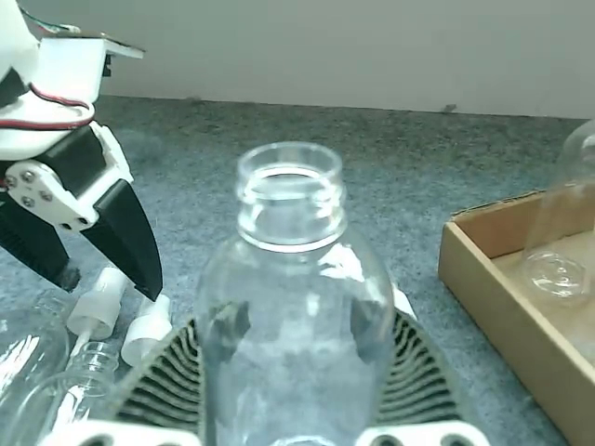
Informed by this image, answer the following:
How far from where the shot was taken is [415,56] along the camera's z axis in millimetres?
390

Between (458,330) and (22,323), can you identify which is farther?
(22,323)

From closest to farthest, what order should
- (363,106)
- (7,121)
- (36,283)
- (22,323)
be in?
(7,121)
(22,323)
(36,283)
(363,106)

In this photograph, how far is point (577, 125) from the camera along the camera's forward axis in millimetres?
375

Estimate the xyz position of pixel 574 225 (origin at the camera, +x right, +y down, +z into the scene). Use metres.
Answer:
(0.165, 0.001, 0.261)

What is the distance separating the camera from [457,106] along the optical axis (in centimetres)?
40.8

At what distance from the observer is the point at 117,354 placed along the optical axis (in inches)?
8.07

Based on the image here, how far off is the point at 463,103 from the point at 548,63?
7.5cm

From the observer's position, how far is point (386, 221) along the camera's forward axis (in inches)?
11.49

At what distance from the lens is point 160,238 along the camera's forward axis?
29.3 centimetres

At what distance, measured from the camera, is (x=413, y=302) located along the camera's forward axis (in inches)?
9.30

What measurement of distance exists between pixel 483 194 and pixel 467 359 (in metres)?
0.143

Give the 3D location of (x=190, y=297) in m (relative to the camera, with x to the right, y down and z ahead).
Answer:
(-0.071, 0.044, 0.250)

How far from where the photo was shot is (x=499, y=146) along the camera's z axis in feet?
1.169

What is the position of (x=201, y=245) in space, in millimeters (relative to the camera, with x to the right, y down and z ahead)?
(-73, 15, 284)

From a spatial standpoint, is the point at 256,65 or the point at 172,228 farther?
the point at 256,65

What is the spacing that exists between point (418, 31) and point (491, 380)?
303mm

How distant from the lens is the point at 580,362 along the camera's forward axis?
15.7cm

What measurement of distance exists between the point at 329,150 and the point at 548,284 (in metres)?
0.198

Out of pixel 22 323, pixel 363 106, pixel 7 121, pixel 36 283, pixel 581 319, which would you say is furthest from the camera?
pixel 363 106

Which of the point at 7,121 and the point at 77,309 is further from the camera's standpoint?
the point at 77,309

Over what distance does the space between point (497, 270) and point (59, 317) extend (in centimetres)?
21.9

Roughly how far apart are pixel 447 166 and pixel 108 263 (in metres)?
0.262
